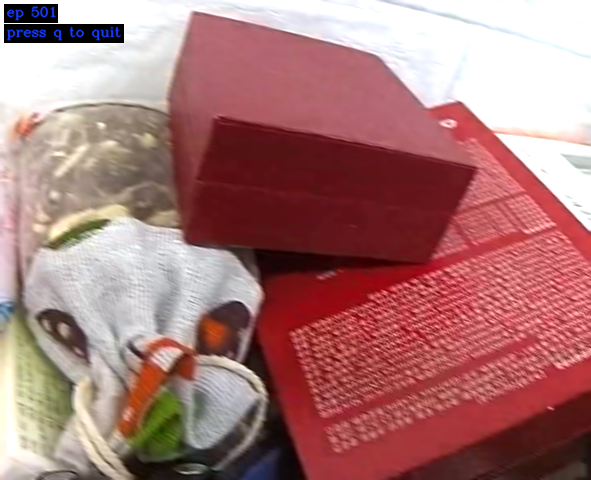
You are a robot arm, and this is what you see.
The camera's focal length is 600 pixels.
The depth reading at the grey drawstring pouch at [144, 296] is 12.6 cm.
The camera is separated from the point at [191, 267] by 13.4 cm.
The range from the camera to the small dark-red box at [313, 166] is 13.7 cm.
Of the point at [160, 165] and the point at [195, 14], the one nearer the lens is the point at [160, 165].
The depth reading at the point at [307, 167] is 13.7 cm.
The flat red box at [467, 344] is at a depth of 14.2 cm.
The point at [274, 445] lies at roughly 13.2 cm from the camera.
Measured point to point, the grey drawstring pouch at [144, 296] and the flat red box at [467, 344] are 7.7 cm apart.
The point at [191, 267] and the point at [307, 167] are 3.4 cm apart.
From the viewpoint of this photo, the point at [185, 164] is 14.6 cm away.
